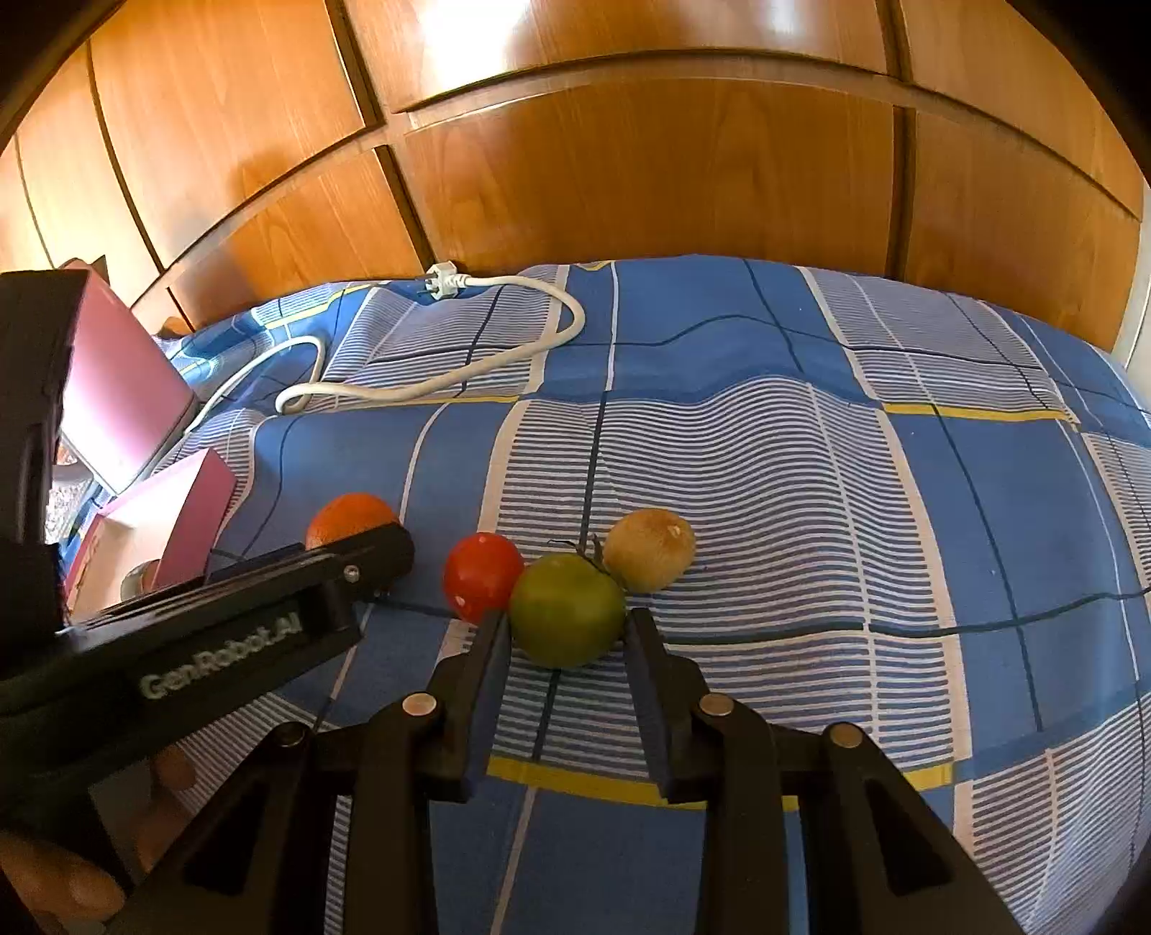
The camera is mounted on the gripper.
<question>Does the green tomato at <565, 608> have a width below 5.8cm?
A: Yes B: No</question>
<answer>A</answer>
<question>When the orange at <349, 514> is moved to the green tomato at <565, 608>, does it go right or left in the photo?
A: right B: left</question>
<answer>A</answer>
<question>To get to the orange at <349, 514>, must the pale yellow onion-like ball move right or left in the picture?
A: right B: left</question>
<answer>B</answer>
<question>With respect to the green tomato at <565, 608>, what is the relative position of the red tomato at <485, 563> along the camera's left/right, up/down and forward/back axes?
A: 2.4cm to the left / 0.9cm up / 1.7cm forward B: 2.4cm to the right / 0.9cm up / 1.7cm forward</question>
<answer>A</answer>
